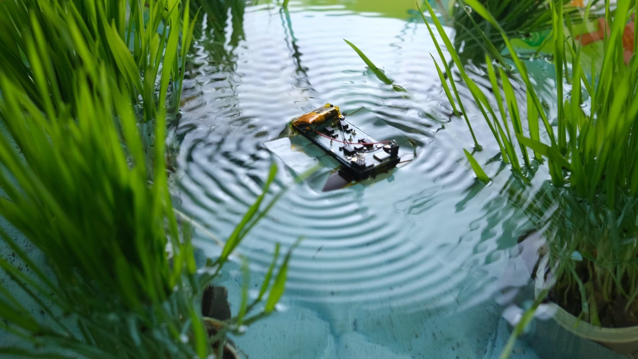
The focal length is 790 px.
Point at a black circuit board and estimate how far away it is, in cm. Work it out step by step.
Pixel: (353, 149)
Edges: (293, 124), (395, 165)
Size in the image = √((395 - 293)² + (165 - 124)²) = 110 px
True size ≈ 4.4 cm
Depth = focal length × true size / size in the image = 790 × 4.4 / 110 = 31.6 cm
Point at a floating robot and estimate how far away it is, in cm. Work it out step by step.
Pixel: (340, 147)
Edges: (284, 133), (411, 158)
Size in the image = √((411 - 284)² + (158 - 133)²) = 129 px
True size ≈ 5.2 cm
Depth = focal length × true size / size in the image = 790 × 5.2 / 129 = 31.8 cm
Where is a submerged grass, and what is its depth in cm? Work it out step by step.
Pixel: (375, 68)
Edges: (343, 39), (404, 91)
Size in the image = √((404 - 343)² + (91 - 39)²) = 80 px
True size ≈ 3.4 cm
Depth = focal length × true size / size in the image = 790 × 3.4 / 80 = 33.6 cm
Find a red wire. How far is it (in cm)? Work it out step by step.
Pixel: (351, 142)
Edges: (314, 131), (391, 141)
Size in the image = √((391 - 314)² + (141 - 131)²) = 78 px
True size ≈ 3.2 cm
Depth = focal length × true size / size in the image = 790 × 3.2 / 78 = 32.4 cm
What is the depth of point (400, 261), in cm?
27.9
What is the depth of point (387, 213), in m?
0.296
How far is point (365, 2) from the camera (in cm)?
42.9
